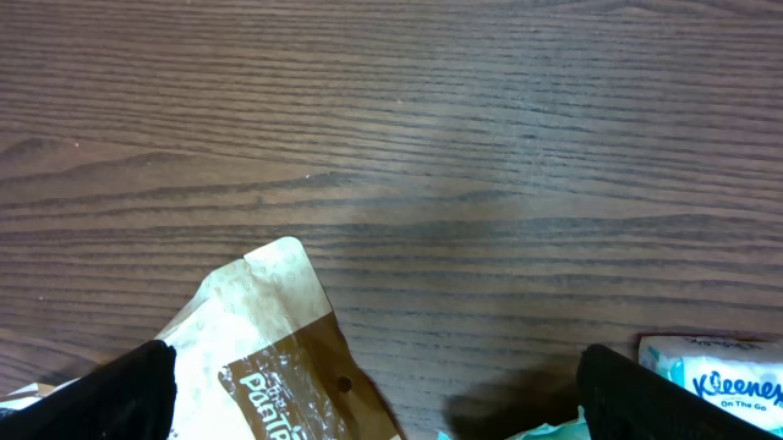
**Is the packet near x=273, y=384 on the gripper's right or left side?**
Hmm, left.

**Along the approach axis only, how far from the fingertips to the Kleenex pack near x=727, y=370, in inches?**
Approximately 1.4 in.

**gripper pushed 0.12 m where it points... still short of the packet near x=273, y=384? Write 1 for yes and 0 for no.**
0

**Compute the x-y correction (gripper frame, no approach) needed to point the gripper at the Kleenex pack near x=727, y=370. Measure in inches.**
The gripper should go 4.9 in to the right and 1.5 in down.

